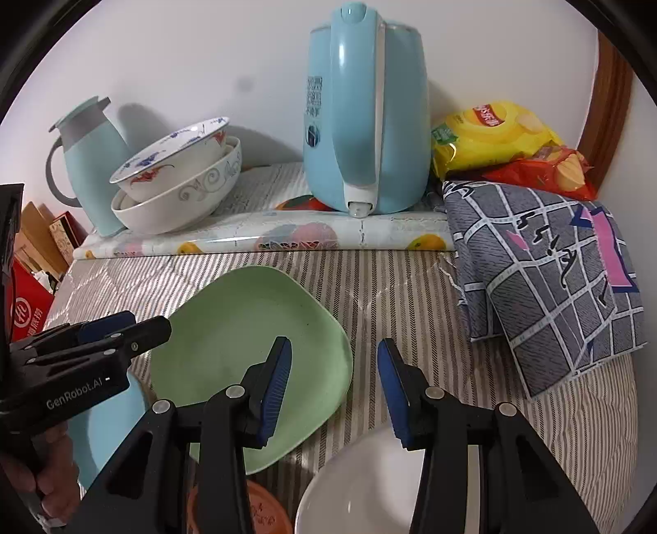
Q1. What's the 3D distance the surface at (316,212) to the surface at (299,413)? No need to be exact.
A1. 8 in

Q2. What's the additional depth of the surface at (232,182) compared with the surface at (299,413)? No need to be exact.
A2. 5 in

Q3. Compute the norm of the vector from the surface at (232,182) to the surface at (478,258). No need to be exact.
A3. 11 in

